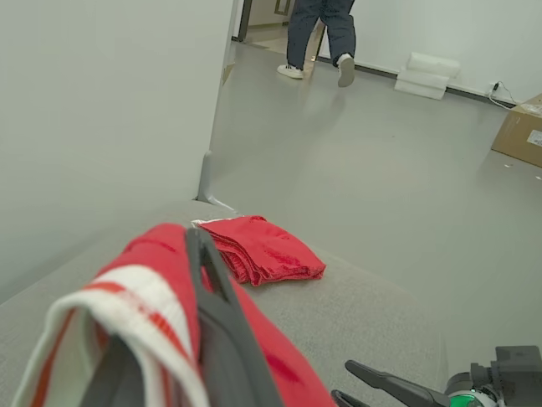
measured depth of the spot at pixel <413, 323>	68 centimetres
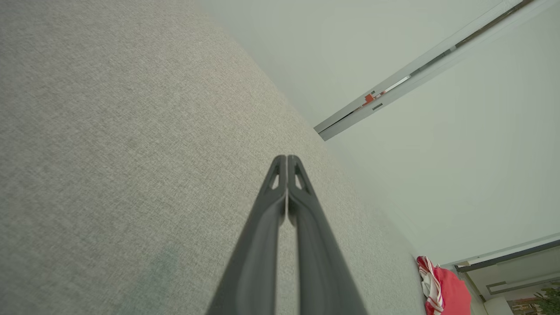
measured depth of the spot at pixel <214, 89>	27 centimetres
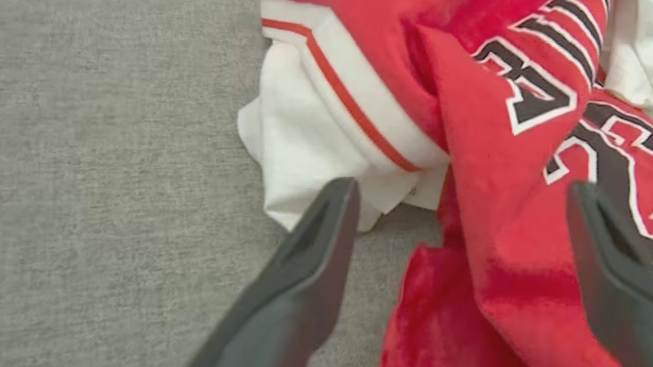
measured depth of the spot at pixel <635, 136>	18 centimetres
